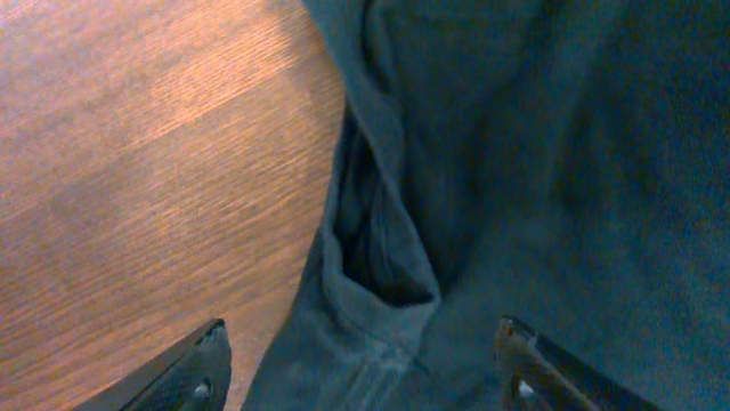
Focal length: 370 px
1. sideways move needed to align with the black fabric at 528,199? Report lengths in centimeters. Number only. Count right as positive.
7.1
2. How far does the TCP still need to travel forward to reach the level of the black fabric at 528,199? Report lengths in centimeters. Number only.
7.4
3. In the tool frame, what's the up-or-down component of the offset to the black fabric at 528,199 from the tool axis? Report lengths in centimeters. Number only. Positive means down.
-0.4
